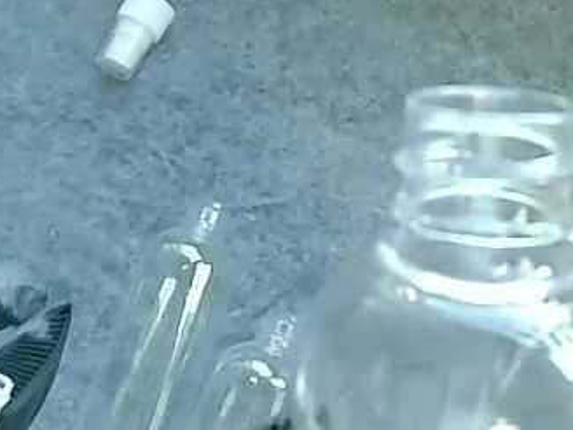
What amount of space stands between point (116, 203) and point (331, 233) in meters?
0.102

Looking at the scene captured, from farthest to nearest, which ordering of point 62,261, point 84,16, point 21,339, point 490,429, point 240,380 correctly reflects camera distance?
point 84,16 > point 62,261 > point 240,380 > point 21,339 > point 490,429

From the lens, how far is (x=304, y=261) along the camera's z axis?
365mm

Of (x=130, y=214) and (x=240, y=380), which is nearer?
(x=240, y=380)

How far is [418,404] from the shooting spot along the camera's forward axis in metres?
0.124

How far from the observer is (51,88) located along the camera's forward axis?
415 millimetres

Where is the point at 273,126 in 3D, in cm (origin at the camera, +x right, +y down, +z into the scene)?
(-0.6, -4.3, 39.5)

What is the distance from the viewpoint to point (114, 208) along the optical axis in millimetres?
385

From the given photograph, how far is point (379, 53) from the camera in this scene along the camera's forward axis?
1.333ft

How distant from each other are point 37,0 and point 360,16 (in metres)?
0.165

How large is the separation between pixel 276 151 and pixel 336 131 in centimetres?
3.0

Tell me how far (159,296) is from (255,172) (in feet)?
0.243

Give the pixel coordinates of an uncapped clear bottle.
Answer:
[495, 259]

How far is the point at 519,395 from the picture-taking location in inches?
4.68

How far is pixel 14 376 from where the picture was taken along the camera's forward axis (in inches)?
10.78

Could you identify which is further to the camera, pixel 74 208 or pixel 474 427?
pixel 74 208

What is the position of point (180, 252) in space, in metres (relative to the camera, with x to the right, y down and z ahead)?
(-0.048, 0.018, 0.373)

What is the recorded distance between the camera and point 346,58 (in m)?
0.407
